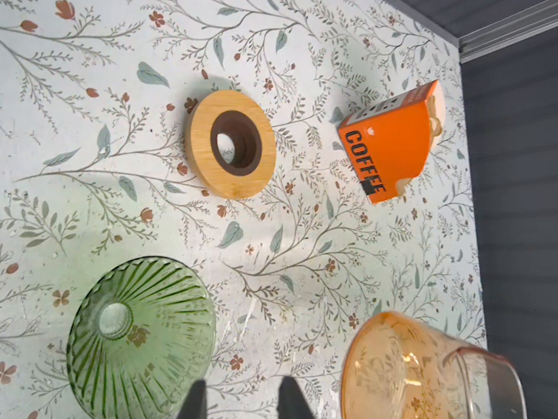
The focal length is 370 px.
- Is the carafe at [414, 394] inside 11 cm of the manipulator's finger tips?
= no
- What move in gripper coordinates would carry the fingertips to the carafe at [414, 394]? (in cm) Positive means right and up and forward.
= [10.7, -11.6, 8.4]
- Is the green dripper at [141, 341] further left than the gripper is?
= yes
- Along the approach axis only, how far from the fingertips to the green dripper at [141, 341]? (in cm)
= 14.9
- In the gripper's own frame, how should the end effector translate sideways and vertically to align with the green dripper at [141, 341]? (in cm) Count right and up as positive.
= [-7.8, -14.2]
